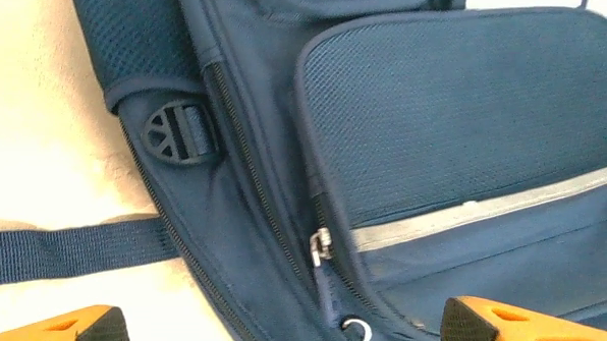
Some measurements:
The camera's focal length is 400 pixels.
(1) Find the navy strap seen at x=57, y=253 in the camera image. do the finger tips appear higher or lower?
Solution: lower
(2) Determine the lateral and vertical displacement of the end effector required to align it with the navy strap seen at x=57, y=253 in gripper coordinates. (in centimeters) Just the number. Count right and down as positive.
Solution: (-10.8, +4.7)
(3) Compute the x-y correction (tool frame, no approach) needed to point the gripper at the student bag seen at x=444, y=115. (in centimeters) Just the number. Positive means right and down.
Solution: (+8.2, -1.1)
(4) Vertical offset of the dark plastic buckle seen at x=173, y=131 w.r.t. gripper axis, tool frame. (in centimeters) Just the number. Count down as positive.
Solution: -0.9
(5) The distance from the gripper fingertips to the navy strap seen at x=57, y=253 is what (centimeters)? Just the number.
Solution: 14.5
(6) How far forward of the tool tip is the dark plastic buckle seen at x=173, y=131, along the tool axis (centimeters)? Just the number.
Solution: 10.4
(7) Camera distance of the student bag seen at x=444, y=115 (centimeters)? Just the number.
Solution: 19.7
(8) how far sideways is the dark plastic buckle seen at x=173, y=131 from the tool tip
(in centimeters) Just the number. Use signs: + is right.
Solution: -4.9
